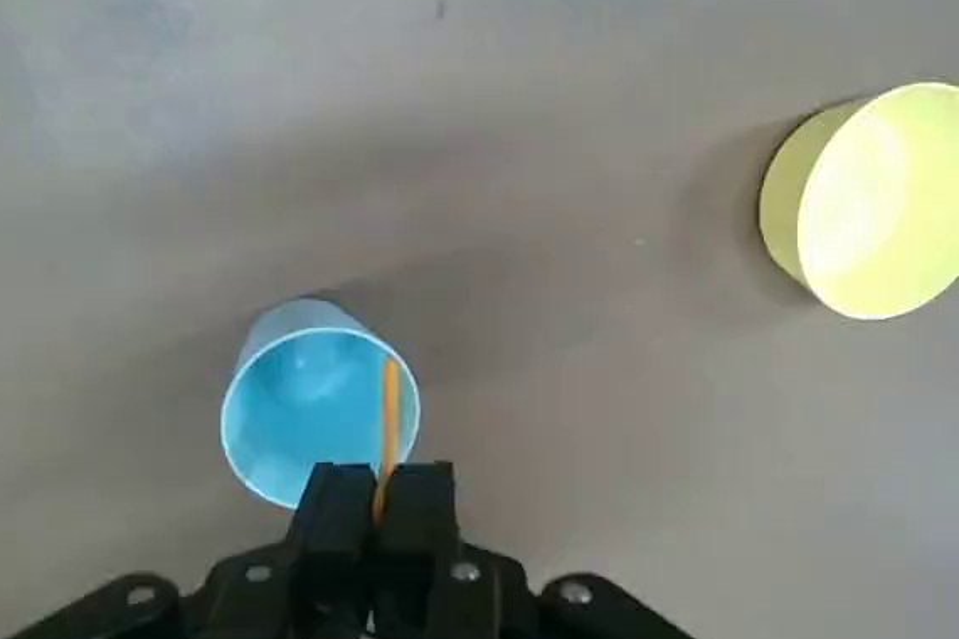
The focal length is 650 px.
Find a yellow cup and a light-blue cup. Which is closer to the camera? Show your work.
Yellow cup: pixel (860, 194), depth ≈ 36.5 cm
Light-blue cup: pixel (303, 404), depth ≈ 32.8 cm
Depths: 32.8 < 36.5
Closer to the camera: light-blue cup
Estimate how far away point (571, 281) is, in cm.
34.7
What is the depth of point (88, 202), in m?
0.287
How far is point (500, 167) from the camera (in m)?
0.321
